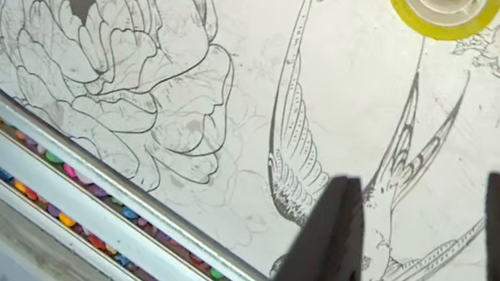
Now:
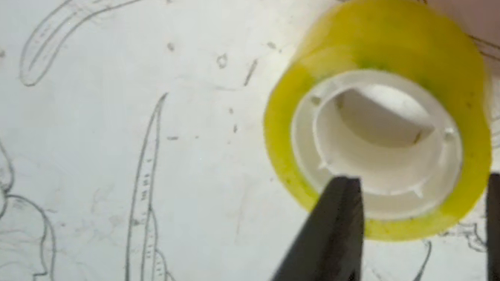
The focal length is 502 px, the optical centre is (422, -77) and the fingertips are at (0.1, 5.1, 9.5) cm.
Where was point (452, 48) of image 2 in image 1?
out of view
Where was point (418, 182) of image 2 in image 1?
[464, 6]
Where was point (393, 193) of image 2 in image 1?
[450, 12]
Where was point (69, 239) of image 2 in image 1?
[243, 76]
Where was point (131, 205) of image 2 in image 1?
[287, 48]
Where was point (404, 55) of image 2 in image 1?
out of view
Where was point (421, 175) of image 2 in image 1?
[466, 3]
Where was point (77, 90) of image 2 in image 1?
out of view
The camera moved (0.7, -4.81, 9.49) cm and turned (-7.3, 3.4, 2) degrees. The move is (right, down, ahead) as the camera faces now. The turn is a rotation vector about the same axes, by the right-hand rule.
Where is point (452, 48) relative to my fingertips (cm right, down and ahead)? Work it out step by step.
Same point in image 1: out of view, so can't triangulate
Estimated depth ~ 10.6 cm
Right of the camera = (x - centre x) * depth / focal length = (452 - 422) * 10.6 / 502 = 0.6 cm
Down from the camera = (y - centre y) * depth / focal length = (48 - (-77)) * 10.6 / 502 = 2.6 cm
Offset = (right, down, depth) - fingertips = (0.6, 2.6, 10.6) - (0.1, 5.1, 9.5) = (0.5, -2.5, 1.1) cm
Between the fingers? no
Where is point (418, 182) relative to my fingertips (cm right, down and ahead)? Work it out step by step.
Same point in image 1: (464, 6)
Lens distortion: small
With the camera's turn undone = (464, 6) rotated by (7.3, -3.4, -2) degrees = (435, -60)
Parallax in y = -60 - 182 = -242 px
Pixels from centre = -60 - (-77) = 17 px
Depth = (focal length * move down - pixels from centre * move ahead) / parallax = (502 * (-4.81) - 17 * 9.49) / (-242) = (-2414.62 - 161.33) / (-242) = -2575.95 / (-242) = 10.6 cm
Right of the camera ~ -0.1 cm
Down from the camera ~ 5.1 cm
Offset = (right, down, depth) - fingertips = (-0.1, 5.1, 10.6) - (0.1, 5.1, 9.5) = (-0.2, 0.0, 1.1) cm
Between the fingers? maybe
